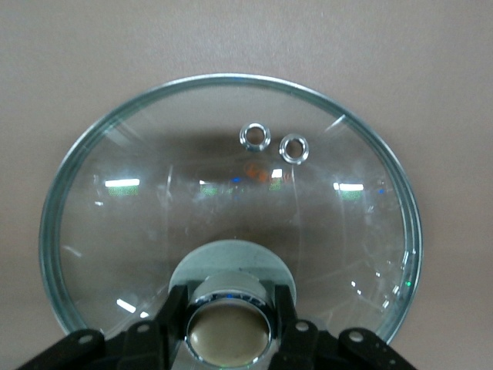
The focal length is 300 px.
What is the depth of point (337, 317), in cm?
20.8
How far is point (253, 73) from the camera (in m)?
0.17
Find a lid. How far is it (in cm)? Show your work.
Position in the image: (209, 158)
Opposite edges: (45, 203), (417, 209)
Size in the image = sqrt((417 - 45)^2 + (209 - 203)^2) = 372 px
Physical size ≈ 23.4 cm
Depth = focal length * physical size / size in the image = 300 * 23.4 / 372 = 18.9 cm
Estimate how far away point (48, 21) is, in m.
0.16
